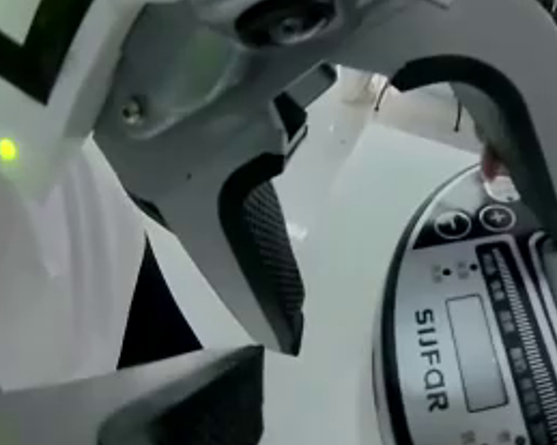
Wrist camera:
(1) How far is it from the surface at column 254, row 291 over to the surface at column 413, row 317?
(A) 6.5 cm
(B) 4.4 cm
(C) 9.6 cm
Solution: A
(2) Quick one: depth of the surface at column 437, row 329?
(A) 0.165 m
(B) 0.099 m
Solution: B
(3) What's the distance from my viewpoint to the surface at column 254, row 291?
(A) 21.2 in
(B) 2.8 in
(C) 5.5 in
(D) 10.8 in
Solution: C
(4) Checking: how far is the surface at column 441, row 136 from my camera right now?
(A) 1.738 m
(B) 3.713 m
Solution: A
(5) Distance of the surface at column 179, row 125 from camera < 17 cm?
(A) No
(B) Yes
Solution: B
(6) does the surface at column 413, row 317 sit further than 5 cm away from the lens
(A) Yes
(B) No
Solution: A
